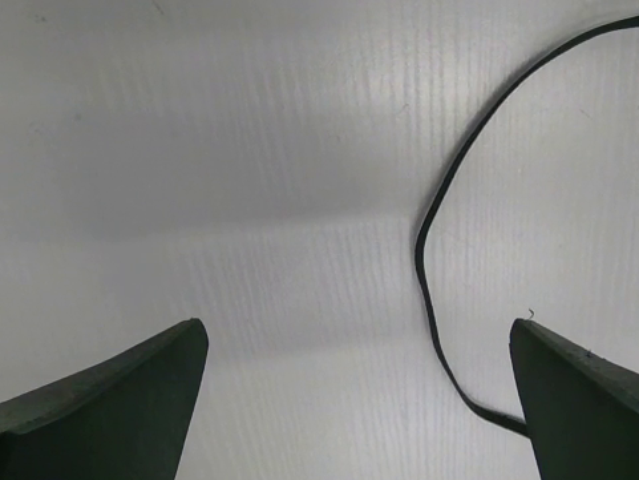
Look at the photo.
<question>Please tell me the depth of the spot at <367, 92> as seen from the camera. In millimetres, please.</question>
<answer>203 millimetres.</answer>
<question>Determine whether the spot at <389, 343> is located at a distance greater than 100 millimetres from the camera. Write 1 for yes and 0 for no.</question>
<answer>1</answer>
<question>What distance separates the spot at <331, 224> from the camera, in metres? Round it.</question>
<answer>0.22 metres.</answer>
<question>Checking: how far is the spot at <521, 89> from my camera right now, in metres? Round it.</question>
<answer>0.20 metres.</answer>
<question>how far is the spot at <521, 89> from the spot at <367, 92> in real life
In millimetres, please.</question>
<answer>62 millimetres.</answer>
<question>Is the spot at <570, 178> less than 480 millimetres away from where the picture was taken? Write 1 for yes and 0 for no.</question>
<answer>1</answer>
